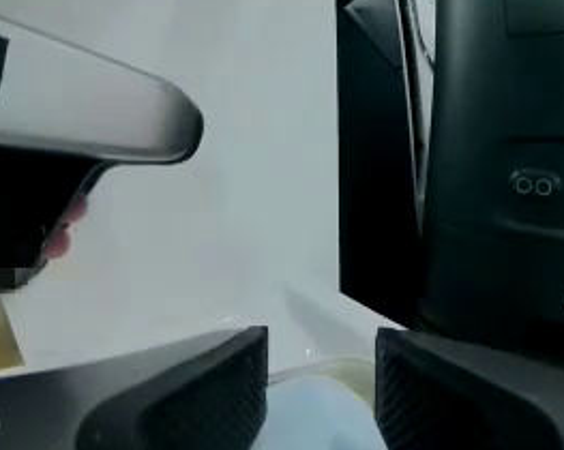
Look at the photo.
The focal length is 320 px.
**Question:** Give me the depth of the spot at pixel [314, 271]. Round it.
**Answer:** 27 cm

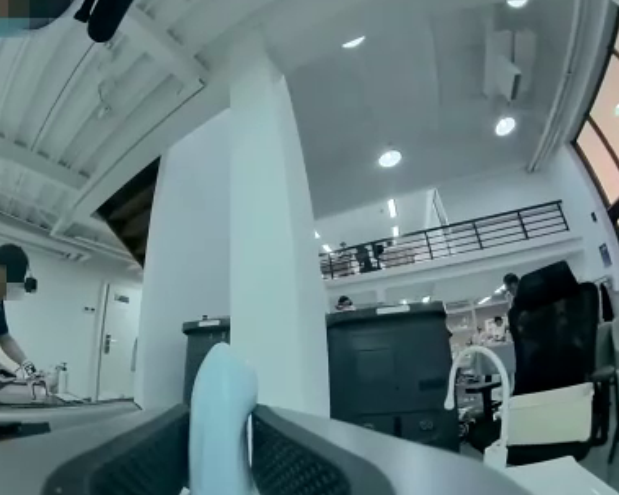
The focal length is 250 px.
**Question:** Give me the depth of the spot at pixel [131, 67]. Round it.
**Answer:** 118 cm

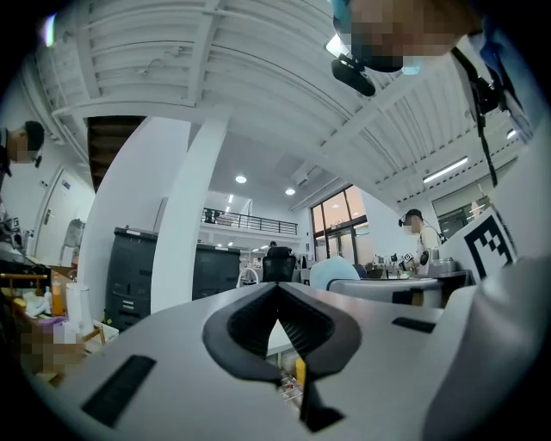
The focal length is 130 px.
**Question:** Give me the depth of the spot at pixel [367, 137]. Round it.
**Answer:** 151 cm

